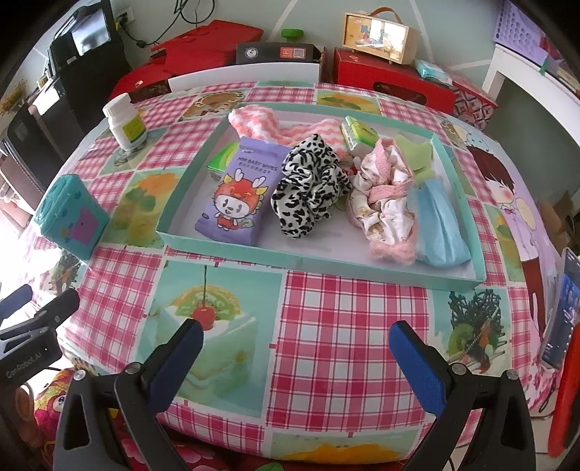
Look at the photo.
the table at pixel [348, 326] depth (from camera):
0.157 meters
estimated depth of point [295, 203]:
0.162 meters
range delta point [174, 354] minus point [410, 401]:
-0.051 meters
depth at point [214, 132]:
0.229 meters
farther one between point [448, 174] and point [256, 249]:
Point [448, 174]
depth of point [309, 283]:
0.174 meters
